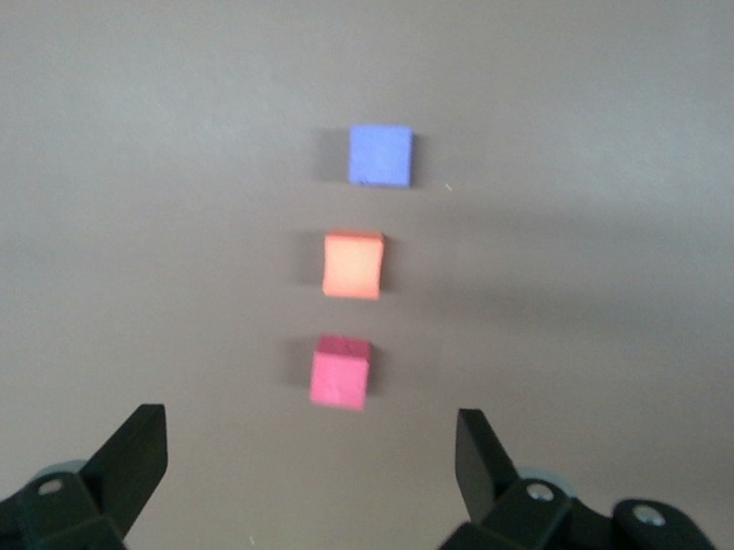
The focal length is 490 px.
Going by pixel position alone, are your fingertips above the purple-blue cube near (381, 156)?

No.

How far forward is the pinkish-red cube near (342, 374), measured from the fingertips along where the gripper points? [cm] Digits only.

37.8

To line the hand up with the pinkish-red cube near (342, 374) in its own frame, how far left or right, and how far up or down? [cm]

right 0.9, down 10.9

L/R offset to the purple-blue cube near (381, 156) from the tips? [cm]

right 4.9

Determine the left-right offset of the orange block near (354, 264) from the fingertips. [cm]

right 2.2

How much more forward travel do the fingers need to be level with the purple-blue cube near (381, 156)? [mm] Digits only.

352

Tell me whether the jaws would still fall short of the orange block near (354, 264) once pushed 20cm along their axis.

Yes.

